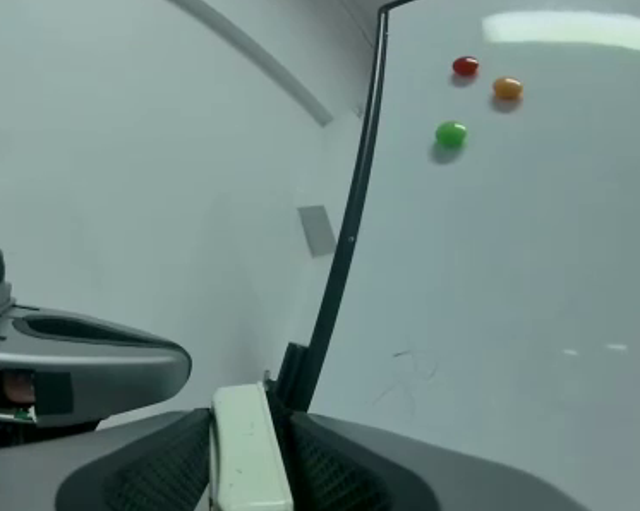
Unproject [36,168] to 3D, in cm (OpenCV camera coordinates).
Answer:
(-69.2, -25.4, 40.7)

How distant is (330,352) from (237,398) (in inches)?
5.57

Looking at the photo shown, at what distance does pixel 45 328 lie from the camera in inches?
3.29

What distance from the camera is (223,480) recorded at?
0.219ft

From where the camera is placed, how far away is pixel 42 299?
0.41 metres

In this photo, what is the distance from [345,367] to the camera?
216 millimetres

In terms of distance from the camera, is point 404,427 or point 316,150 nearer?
point 404,427

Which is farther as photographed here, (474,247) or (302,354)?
(302,354)

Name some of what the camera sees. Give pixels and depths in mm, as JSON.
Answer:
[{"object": "eraser", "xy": [244, 480], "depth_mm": 69}]

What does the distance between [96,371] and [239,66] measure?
1.16 meters

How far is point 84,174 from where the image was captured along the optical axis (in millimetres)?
507

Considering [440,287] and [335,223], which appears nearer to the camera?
[440,287]

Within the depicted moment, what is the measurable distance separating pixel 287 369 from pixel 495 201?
23.2 centimetres

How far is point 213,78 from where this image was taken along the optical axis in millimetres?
804

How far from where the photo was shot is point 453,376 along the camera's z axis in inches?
6.72

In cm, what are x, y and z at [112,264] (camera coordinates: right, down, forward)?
(-55.9, 1.3, 56.3)

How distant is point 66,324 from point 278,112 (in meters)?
1.14

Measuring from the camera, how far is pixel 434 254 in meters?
0.21
